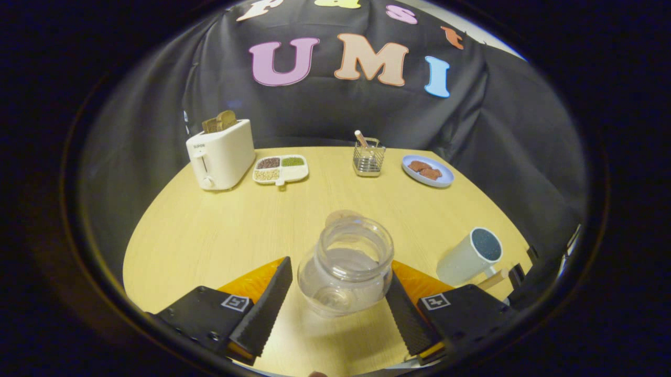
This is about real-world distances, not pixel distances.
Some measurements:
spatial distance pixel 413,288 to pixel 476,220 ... 43.8 centimetres.
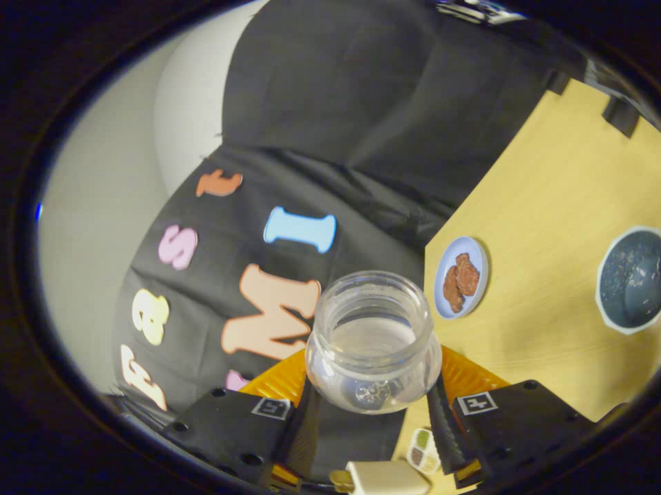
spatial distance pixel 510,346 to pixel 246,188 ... 129.2 centimetres.
